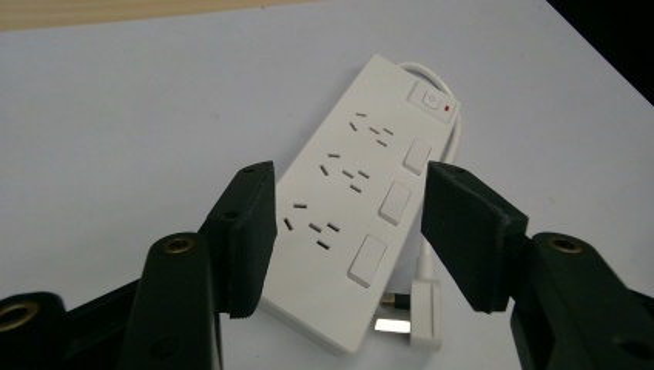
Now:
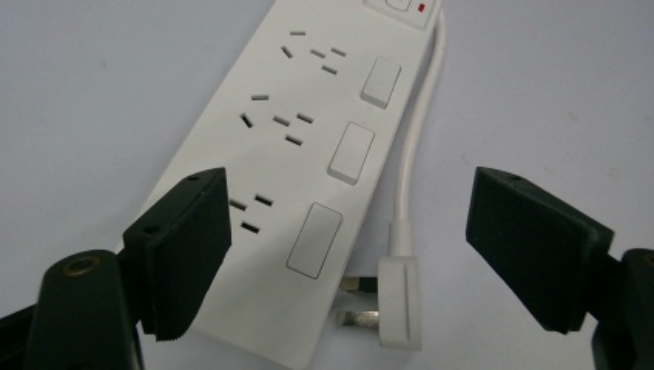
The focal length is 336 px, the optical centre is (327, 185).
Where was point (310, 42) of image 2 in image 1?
[369, 122]
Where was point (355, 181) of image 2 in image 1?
[397, 223]
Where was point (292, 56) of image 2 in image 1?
[356, 130]
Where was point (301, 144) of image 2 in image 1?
[360, 192]
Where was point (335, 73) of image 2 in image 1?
[385, 146]
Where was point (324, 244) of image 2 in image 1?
[374, 264]
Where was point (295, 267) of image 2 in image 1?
[353, 277]
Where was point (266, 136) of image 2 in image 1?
[336, 183]
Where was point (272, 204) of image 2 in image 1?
[339, 231]
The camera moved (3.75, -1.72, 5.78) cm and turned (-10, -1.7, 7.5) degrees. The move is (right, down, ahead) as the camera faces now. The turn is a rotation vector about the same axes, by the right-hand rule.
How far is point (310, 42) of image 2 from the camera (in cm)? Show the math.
Match in image 1: (369, 122)
Lens distortion: small
Corrected for the turn = (369, 122) rotated by (10, 1.7, -7.5) degrees = (369, 52)
Parallax in x = 369 - 310 = 59 px
Pixels from centre = 369 - 327 = 42 px
Depth = (focal length * move right - pixels from centre * move ahead) / parallax = (336 * 3.75 - 42 * 5.78) / 59 = (1260 - 242.76) / 59 = 1017.24 / 59 = 17.2 cm
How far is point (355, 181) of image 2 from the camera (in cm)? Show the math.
Match in image 1: (397, 223)
Lens distortion: small
Corrected for the turn = (397, 223) rotated by (10, 1.7, -7.5) degrees = (408, 154)
Parallax in x = 408 - 355 = 53 px
Pixels from centre = 408 - 327 = 81 px
Depth = (focal length * move right - pixels from centre * move ahead) / parallax = (336 * 3.75 - 81 * 5.78) / 53 = (1260 - 468.18) / 53 = 791.82 / 53 = 14.9 cm
